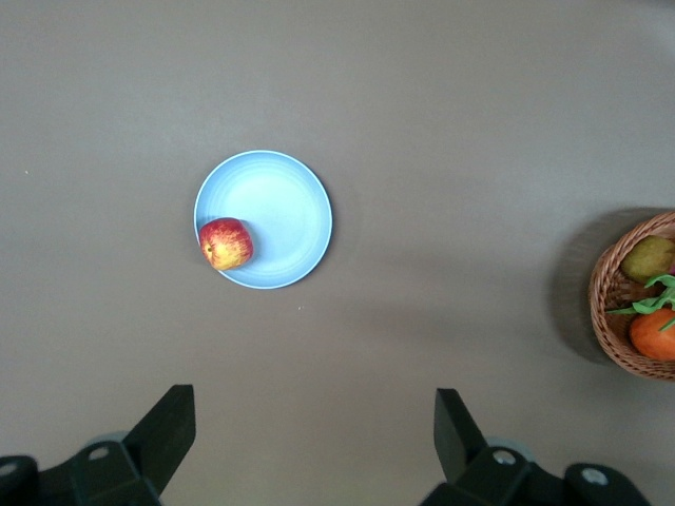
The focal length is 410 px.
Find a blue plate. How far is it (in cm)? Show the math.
Position in the image: (268, 190)
Opposite edges: (223, 162), (305, 275)
Apparent size = √((305 - 223)² + (275 - 162)²) = 140 px
True size ≈ 19.9 cm
Depth = focal length · true size / apparent size = 410 · 19.9 / 140 = 58.3 cm
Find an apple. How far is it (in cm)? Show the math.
Position in the image: (226, 242)
Opposite edges: (217, 218), (234, 267)
Apparent size = √((234 - 217)² + (267 - 218)²) = 52 px
True size ≈ 7.1 cm
Depth = focal length · true size / apparent size = 410 · 7.1 / 52 = 56.0 cm
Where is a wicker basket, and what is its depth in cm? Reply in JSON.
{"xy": [613, 290], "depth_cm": 59.4}
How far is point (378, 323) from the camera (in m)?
0.63
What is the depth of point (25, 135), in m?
0.59
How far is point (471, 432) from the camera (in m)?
0.12
